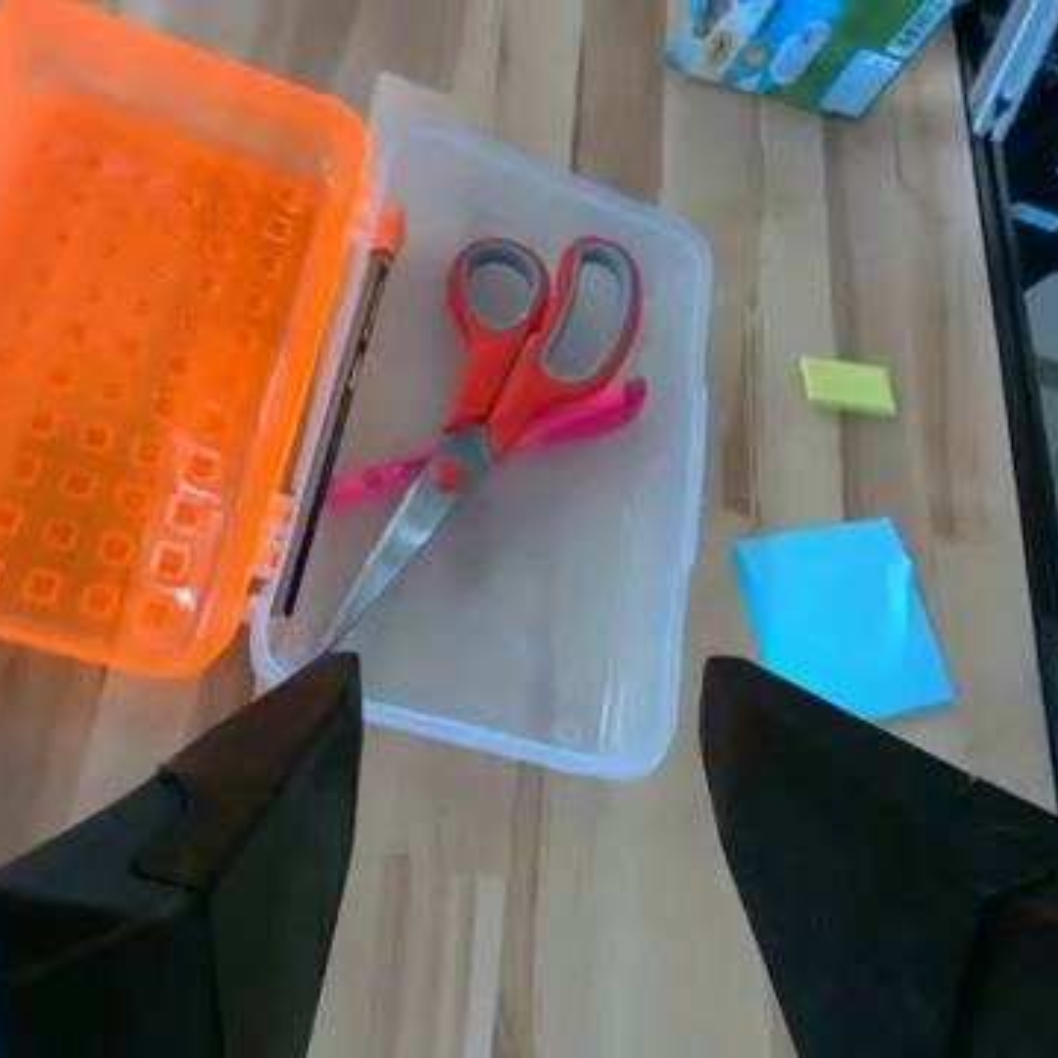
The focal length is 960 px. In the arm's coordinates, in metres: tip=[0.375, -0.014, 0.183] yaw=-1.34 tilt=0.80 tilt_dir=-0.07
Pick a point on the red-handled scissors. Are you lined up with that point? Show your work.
Red-handled scissors: pixel (515, 351)
Where the gripper would land if lowered straight down: (304, 853)
Offset right in the image ~ 0.062 m
Offset up in the image ~ 0.173 m
Image right, in the arm's axes = (cos(yaw), sin(yaw)) = (cos(-1.34), sin(-1.34)) = (0.229, -0.973)
Image up, in the arm's axes = (-sin(yaw), cos(yaw)) = (0.973, 0.229)
Move = offset right * image right + offset up * image up = 0.062 * (0.229, -0.973) + 0.173 * (0.973, 0.229) = (0.183, -0.021) m
New position = tip + move = (0.375, -0.014) + (0.183, -0.021) = (0.558, -0.035) m
Distance to move = sqrt(0.183**2 + (-0.021)**2) = 0.184 m
Lined up (within 0.02 m)? 0.184 >= 0.02, so no
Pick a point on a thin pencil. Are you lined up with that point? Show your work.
Thin pencil: pixel (342, 401)
Where the gripper would land if lowered straight down: (304, 853)
Offset right in the image ~ -0.001 m
Offset up in the image ~ 0.137 m
Image right, in the arm's axes = (cos(yaw), sin(yaw)) = (cos(-1.34), sin(-1.34)) = (0.229, -0.973)
Image up, in the arm's axes = (-sin(yaw), cos(yaw)) = (0.973, 0.229)
Move = offset right * image right + offset up * image up = -0.001 * (0.229, -0.973) + 0.137 * (0.973, 0.229) = (0.133, 0.032) m
New position = tip + move = (0.375, -0.014) + (0.133, 0.032) = (0.508, 0.018) m
Distance to move = sqrt(0.133**2 + 0.032**2) = 0.137 m
Lined up (within 0.02 m)? 0.137 >= 0.02, so no
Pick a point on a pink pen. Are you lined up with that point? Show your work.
Pink pen: pixel (595, 415)
Where the gripper would land if lowered straight down: (304, 853)
Offset right in the image ~ 0.095 m
Offset up in the image ~ 0.155 m
Image right, in the arm's axes = (cos(yaw), sin(yaw)) = (cos(-1.34), sin(-1.34)) = (0.229, -0.973)
Image up, in the arm's axes = (-sin(yaw), cos(yaw)) = (0.973, 0.229)
Move = offset right * image right + offset up * image up = 0.095 * (0.229, -0.973) + 0.155 * (0.973, 0.229) = (0.173, -0.057) m
New position = tip + move = (0.375, -0.014) + (0.173, -0.057) = (0.548, -0.071) m
Distance to move = sqrt(0.173**2 + (-0.057)**2) = 0.182 m
Lined up (within 0.02 m)? 0.182 >= 0.02, so no
